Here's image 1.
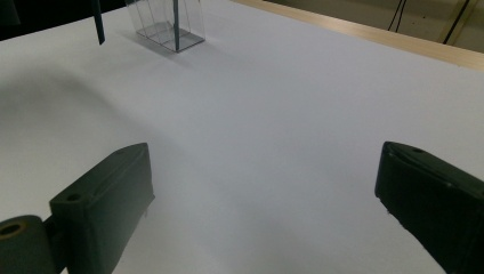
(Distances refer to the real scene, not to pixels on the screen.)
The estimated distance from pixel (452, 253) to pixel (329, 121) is 0.186 m.
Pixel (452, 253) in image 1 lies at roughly 0.066 m from the camera.
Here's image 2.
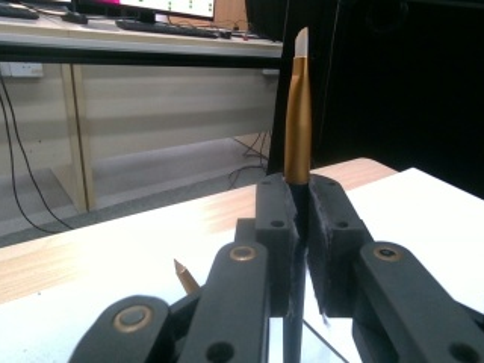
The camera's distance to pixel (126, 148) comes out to 1.453 m.
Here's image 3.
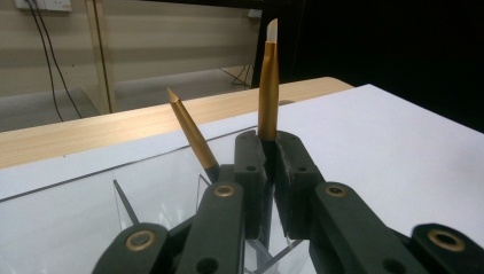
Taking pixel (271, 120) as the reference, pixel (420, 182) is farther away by 0.188 m.
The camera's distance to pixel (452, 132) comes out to 0.432 m.
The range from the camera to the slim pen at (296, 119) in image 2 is 0.097 m.
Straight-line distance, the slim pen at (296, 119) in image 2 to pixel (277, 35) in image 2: 2.054 m.
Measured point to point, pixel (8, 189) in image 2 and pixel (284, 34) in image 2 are 1.296 m apart.
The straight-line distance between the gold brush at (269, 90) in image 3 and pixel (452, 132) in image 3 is 0.490 m.
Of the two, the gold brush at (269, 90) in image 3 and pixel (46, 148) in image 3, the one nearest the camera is the gold brush at (269, 90) in image 3.
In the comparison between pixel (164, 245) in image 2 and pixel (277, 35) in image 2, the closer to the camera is pixel (164, 245) in image 2.
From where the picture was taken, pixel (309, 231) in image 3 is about 0.080 m away.
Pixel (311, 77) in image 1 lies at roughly 0.299 m from the camera.
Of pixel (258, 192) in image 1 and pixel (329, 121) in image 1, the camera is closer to pixel (258, 192) in image 1.
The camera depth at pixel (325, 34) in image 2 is 1.357 m.
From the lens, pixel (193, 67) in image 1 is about 0.331 m away.
